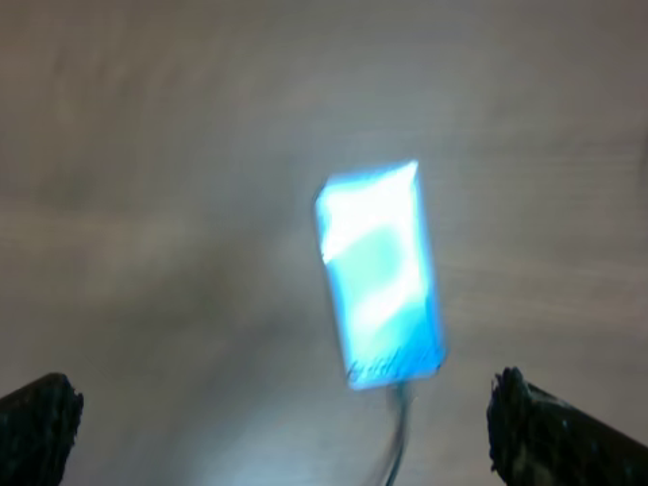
<question>Is the phone at (374, 242)'s width under 40 mm?</question>
<answer>No</answer>
<question>Along its longest axis, how long is the phone at (374, 242) in mm? A rough figure will do.</question>
<answer>170</answer>
